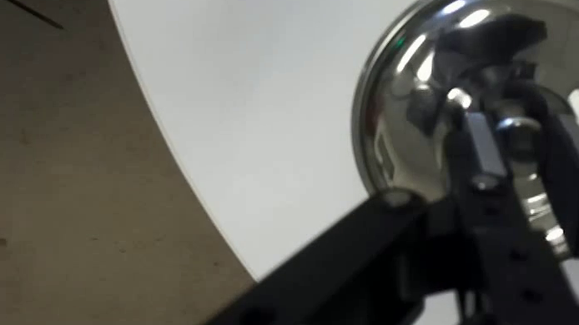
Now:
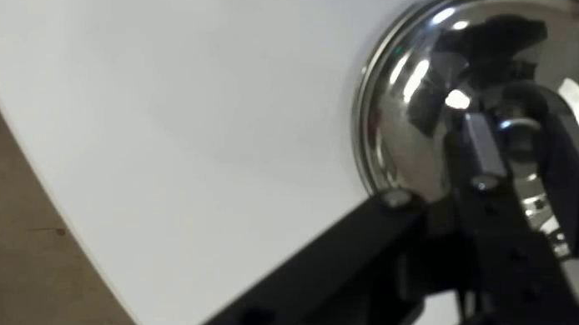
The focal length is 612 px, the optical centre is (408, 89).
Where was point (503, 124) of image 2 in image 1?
moved
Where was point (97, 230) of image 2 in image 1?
[174, 117]
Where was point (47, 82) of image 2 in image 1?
[155, 13]
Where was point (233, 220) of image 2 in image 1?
[267, 112]
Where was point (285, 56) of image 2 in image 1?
[310, 2]
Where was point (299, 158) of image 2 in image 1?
[314, 70]
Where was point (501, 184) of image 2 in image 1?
on the gripper
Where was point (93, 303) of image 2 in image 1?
[31, 316]
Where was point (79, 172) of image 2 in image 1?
[168, 75]
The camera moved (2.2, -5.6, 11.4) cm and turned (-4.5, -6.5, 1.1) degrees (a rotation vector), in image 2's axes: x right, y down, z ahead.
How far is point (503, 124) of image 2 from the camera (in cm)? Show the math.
In image 1: it moved, so can't triangulate
Depth ~ 17.1 cm
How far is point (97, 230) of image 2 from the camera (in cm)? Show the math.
In image 1: (174, 117)
Lens distortion: small
With the camera's turn undone = (174, 117) rotated by (4.5, 6.5, -1.1) degrees = (251, 72)
Parallax in y = 72 - 230 = -158 px
Pixels from centre = 72 - 89 = -17 px
Depth = (focal length * move down - pixels from centre * move ahead) / parallax = (612 * (-5.6) - (-17) * 11.4) / (-158) = (-3427.2 - (-193.8)) / (-158) = -3233.4 / (-158) = 20.5 cm
